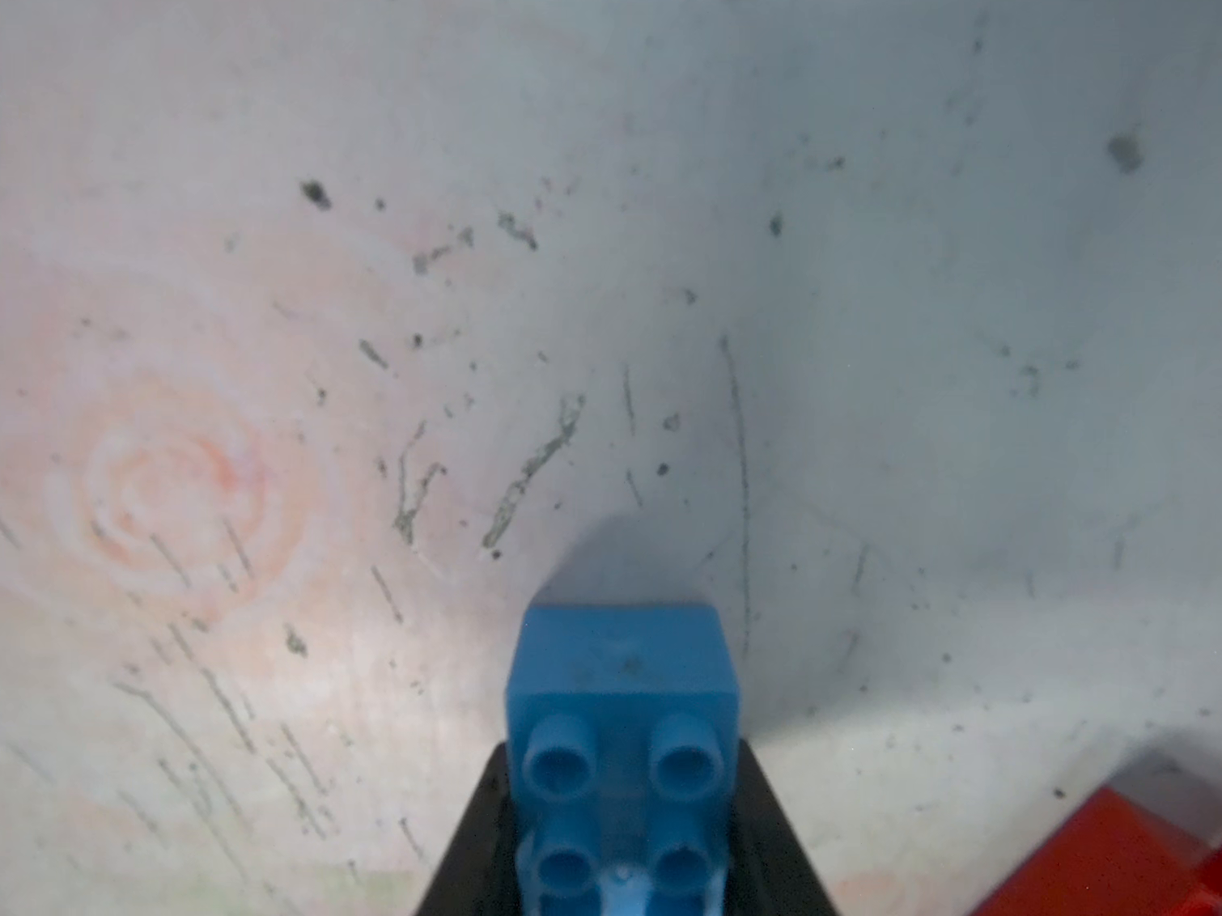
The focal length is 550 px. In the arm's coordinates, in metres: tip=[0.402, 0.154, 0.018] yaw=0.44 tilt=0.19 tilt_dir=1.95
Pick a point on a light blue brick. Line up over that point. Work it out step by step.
Light blue brick: pixel (625, 700)
Spot straight below the gripper: (612, 763)
Gap right in the picture ~ 0.002 m
Gap up in the picture ~ 0.026 m
Picture right, in the arm's axes = (cos(yaw), sin(yaw)) = (cos(0.44), sin(0.44)) = (0.905, 0.426)
Picture up, in the arm's axes = (-sin(yaw), cos(yaw)) = (-0.426, 0.905)
Move = gap right * picture right + gap up * picture up = 0.002 * (0.905, 0.426) + 0.026 * (-0.426, 0.905) = (-0.009, 0.024) m
Goal = tip + move = (0.402, 0.154) + (-0.009, 0.024) = (0.393, 0.178) m
Distance to move = sqrt((-0.009)**2 + 0.024**2) = 0.026 m
Lined up before the move (within 0.02 m)? 0.026 >= 0.02, so no
